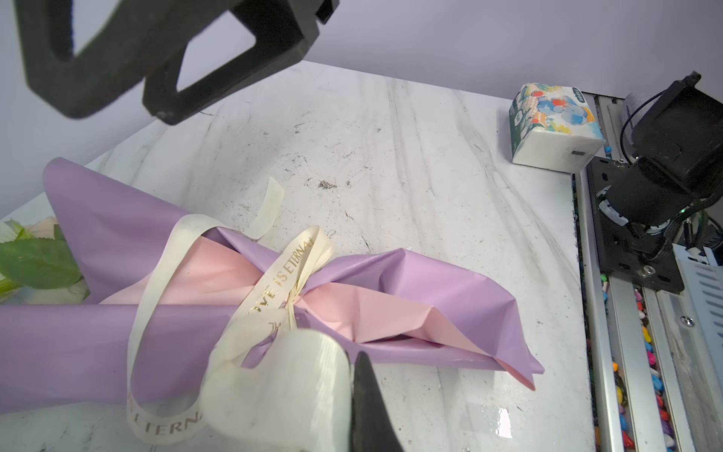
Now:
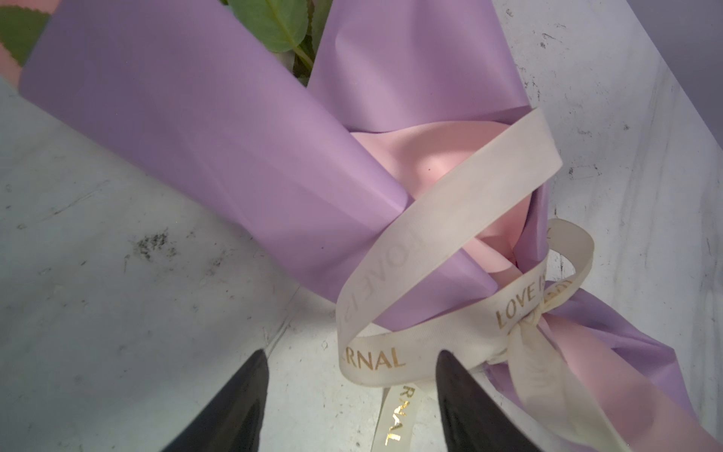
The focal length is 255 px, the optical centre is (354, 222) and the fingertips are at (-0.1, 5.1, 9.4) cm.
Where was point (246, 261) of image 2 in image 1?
[113, 420]
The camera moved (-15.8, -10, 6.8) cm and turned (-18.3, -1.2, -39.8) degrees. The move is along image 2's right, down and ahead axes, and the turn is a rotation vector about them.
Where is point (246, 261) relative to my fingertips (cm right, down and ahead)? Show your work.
In image 1: (113, 420)
Lens distortion: small
Corrected for the turn = (113, 420) rotated by (18.3, 1.2, 39.8) degrees = (101, 148)
Shift in x = 101 − 246 = -145 px
Pixels from centre = 101 − 354 = -253 px
Depth = (focal length × move right − pixels from centre × move ahead) ÷ shift = (255 × (-15.8) − (-253) × 6.8) ÷ (-145) = (-4029 − (-1720.4)) ÷ (-145) = -2308.6 ÷ (-145) = 15.9 cm
Right of the camera ≈ -6.8 cm
Down from the camera ≈ 2.2 cm
From the fingertips = (right, down, depth) − fingertips = (-6.8, 2.2, 15.9) − (-0.1, 5.1, 9.4) = (-6.7, -2.9, 6.5) cm
Would closing now pinch that exact spot? no
